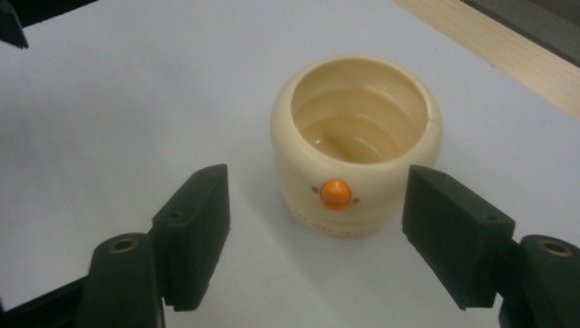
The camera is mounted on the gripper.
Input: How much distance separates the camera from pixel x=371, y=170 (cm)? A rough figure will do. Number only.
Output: 16
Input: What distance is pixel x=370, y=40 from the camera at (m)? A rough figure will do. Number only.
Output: 0.35
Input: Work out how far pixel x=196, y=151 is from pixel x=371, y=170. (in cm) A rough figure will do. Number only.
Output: 18
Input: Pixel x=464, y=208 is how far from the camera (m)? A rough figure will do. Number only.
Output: 0.07
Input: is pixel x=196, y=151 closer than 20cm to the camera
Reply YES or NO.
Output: NO
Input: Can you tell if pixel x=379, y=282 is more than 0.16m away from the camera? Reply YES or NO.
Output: YES
